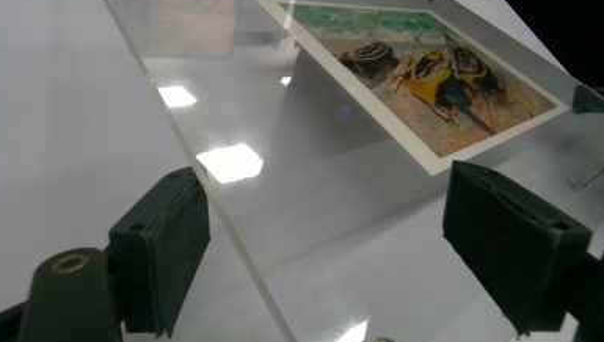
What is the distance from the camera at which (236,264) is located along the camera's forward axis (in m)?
0.13

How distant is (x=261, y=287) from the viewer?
0.13 m

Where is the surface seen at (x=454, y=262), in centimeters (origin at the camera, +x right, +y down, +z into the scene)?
(8.3, 5.0, 18.8)

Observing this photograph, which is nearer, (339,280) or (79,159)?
(79,159)

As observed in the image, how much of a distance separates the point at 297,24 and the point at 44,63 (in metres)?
0.12

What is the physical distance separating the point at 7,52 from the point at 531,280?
185 mm

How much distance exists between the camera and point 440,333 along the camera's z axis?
162 millimetres

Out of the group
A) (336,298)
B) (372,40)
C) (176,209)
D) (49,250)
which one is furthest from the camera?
(372,40)

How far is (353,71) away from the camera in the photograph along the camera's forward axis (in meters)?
0.16

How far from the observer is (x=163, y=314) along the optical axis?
0.215 ft

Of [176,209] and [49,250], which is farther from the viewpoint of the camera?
[49,250]

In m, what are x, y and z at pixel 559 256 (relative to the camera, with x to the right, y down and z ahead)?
(0.048, 0.016, 0.065)

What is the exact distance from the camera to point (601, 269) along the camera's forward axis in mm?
61

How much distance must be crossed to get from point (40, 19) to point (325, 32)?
0.431 feet

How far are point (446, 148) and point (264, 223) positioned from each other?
7.7cm

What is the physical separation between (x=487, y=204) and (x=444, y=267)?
0.379 ft

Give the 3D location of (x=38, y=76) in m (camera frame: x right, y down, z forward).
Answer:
(-0.104, -0.038, 0.129)

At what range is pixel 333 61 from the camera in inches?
6.20

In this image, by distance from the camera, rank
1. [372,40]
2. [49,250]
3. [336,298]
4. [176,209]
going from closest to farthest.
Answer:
[176,209] → [49,250] → [336,298] → [372,40]

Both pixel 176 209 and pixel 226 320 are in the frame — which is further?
pixel 226 320

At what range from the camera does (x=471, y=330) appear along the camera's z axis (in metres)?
0.17

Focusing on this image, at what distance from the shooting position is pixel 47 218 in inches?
4.31
